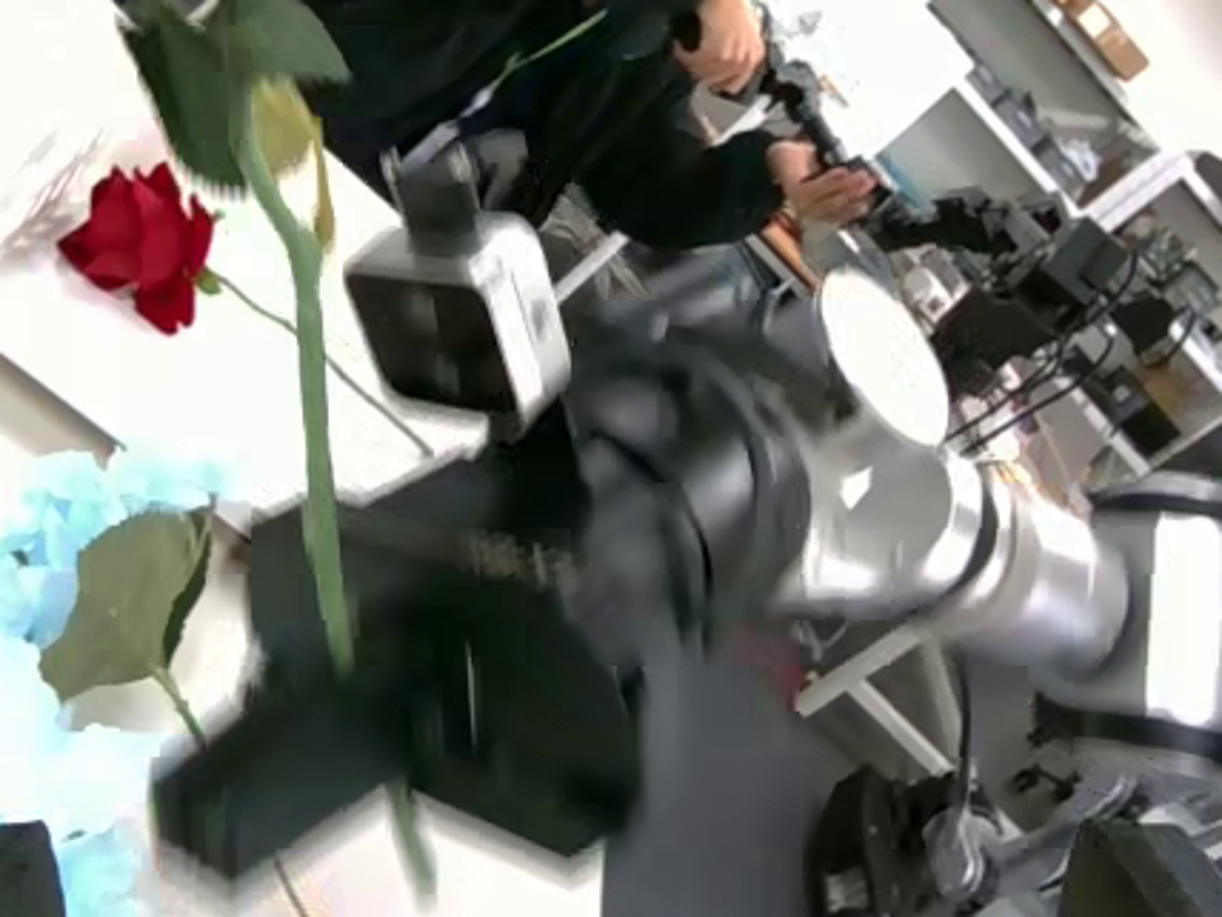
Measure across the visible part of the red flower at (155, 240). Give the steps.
Real span ≈ 7.6 cm
Edge pixels: (93, 198), (202, 273)
Span in the image = sqrt((202 - 93)^2 + (273 - 198)^2) = 132 px
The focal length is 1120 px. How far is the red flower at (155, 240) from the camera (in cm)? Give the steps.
Distance from the camera = focal length * real span / span in the image = 1120 * 7.6 / 132 = 64.5 cm
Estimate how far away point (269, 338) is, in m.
0.79
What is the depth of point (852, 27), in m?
2.87
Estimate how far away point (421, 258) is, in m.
0.25
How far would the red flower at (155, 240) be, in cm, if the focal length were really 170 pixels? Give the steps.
Distance from the camera = focal length * real span / span in the image = 170 * 7.6 / 132 = 9.8 cm
